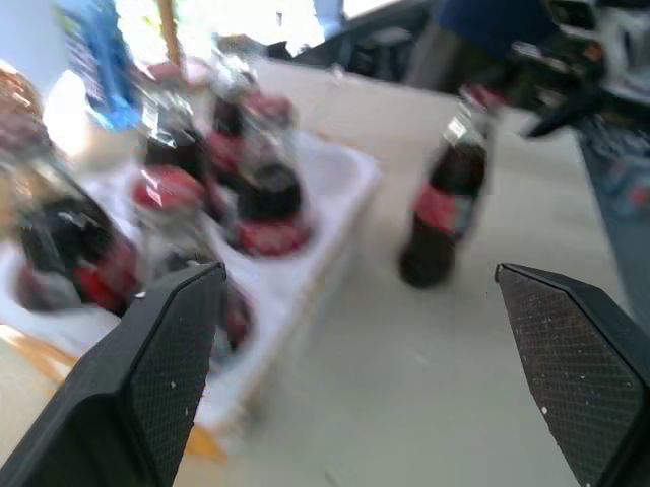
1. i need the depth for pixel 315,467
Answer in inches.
Depth: 9.9 in.
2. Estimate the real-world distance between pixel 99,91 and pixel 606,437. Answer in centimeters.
Around 60.1 cm.
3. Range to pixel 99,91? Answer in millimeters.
Approximately 508 mm.
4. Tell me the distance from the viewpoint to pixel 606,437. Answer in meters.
Roughly 0.063 m.
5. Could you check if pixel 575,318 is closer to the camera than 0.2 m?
Yes
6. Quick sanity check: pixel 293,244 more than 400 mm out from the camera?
No
